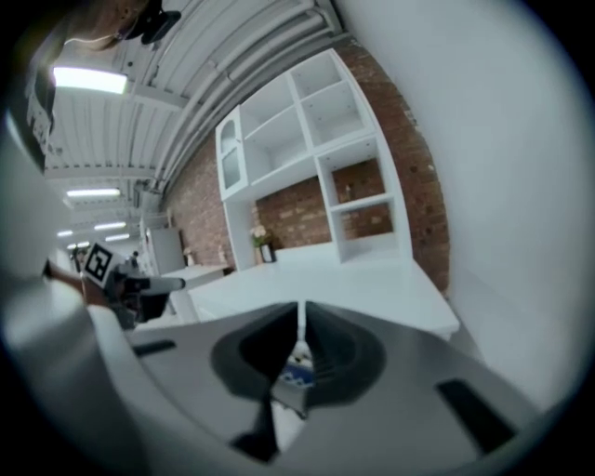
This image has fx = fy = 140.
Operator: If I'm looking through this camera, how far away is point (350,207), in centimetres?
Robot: 57.0
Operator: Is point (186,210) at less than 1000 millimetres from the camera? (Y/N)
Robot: N
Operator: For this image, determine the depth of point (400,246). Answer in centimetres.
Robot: 51.9
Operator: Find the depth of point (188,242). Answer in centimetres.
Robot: 197.9
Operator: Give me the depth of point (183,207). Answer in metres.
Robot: 1.933
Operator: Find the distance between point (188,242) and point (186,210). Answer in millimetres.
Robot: 541
